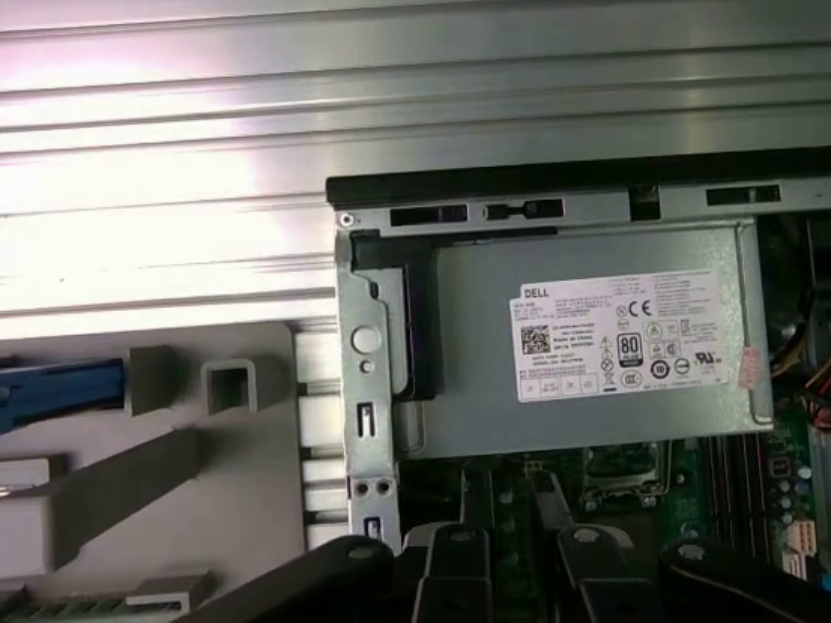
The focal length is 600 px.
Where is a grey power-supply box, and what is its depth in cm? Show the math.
Pixel: (595, 353)
Edge pixels: (440, 348), (764, 323)
Apparent span = sqrt((764 - 440)^2 + (348 - 323)^2) = 325 px
True span ≈ 11.9 cm
Depth = focal length * true span / apparent span = 600 * 11.9 / 325 = 22.0 cm
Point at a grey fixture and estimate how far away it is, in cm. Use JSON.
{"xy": [158, 473], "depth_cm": 31.7}
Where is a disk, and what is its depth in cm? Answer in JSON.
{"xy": [53, 391], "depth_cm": 27.2}
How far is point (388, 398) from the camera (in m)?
0.200
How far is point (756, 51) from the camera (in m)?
0.386
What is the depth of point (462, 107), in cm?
38.2
